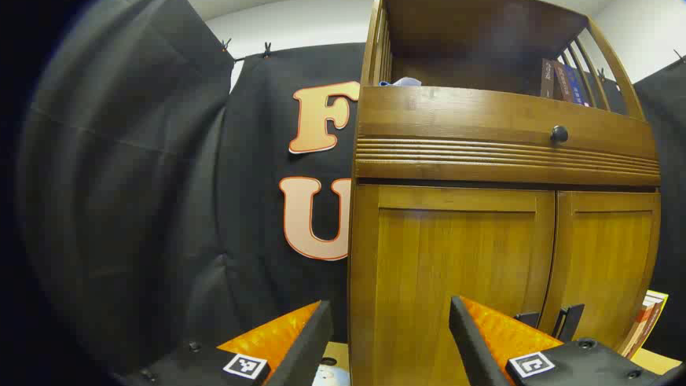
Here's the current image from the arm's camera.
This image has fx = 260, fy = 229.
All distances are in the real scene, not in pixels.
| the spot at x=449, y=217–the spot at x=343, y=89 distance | 33.6 in |
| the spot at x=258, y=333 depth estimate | 3.8 in |
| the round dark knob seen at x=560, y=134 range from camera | 10.1 in |
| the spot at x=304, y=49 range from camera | 41.6 in |
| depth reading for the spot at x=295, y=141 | 37.9 in |
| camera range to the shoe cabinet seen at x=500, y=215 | 10.9 in |
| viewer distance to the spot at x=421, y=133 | 12.5 in |
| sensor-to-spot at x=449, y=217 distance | 11.4 in |
